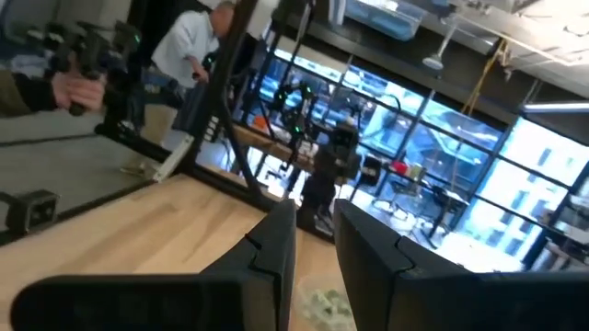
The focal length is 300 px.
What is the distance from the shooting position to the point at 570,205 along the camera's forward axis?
348.9 cm

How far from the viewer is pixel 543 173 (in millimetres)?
4251

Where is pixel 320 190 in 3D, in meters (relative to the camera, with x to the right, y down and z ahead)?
(0.074, 0.072, 0.793)

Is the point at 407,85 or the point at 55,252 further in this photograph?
the point at 407,85

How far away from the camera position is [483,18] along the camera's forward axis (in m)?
3.322

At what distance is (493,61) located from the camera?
395.8 centimetres

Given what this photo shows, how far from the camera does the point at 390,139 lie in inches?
168.69

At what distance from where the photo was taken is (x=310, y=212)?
2.659 ft

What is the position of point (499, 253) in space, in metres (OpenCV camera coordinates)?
(3.055, 1.329, 4.396)

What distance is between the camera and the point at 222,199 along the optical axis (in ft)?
2.544

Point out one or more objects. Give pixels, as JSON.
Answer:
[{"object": "person", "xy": [198, 41]}]

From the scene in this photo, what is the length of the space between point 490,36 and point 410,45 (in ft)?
3.106

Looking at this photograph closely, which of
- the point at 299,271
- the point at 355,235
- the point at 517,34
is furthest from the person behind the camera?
the point at 517,34

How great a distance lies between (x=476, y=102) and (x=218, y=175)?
4.350 metres

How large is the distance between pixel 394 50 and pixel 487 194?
248.0 cm

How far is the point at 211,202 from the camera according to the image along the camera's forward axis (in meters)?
0.734

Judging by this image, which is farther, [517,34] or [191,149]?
[517,34]

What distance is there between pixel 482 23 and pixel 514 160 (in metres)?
2.046
